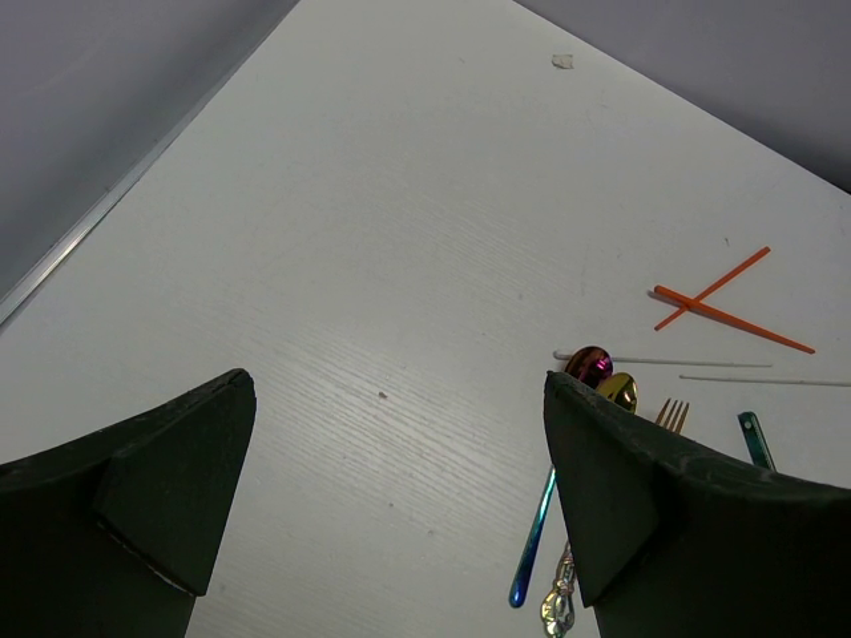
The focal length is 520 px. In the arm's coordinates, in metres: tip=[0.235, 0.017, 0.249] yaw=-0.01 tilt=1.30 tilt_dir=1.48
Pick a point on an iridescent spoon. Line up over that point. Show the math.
Iridescent spoon: at (589, 366)
Going straight down, the gripper lands at: (315, 479)
Error right in the picture ≈ 0.209 m
Error up in the picture ≈ 0.093 m
Picture right, in the arm's axes = (cos(yaw), sin(yaw)) = (cos(-0.01), sin(-0.01)) = (1.000, -0.010)
Picture up, in the arm's axes = (-sin(yaw), cos(yaw)) = (0.010, 1.000)
Move = error right * picture right + error up * picture up = 0.209 * (1.000, -0.010) + 0.093 * (0.010, 1.000) = (0.210, 0.091) m
Target = tip + move = (0.235, 0.017) + (0.210, 0.091) = (0.445, 0.108) m
Distance to move = sqrt(0.210^2 + 0.091^2) = 0.229 m
Already lined up (within 0.02 m)? 0.229 >= 0.02, so no
